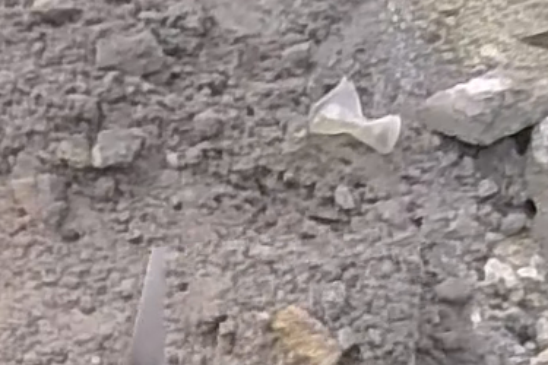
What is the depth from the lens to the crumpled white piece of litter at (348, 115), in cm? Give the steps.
Edge pixels: (311, 106), (401, 131)
True size parallel to the image plane ≈ 9.5 cm
Apparent size = √((401 − 311)² + (131 − 106)²) = 93 px
Focal length ≈ 930 px
Depth = focal length × true size / apparent size = 930 × 9.5 / 93 = 95.0 cm
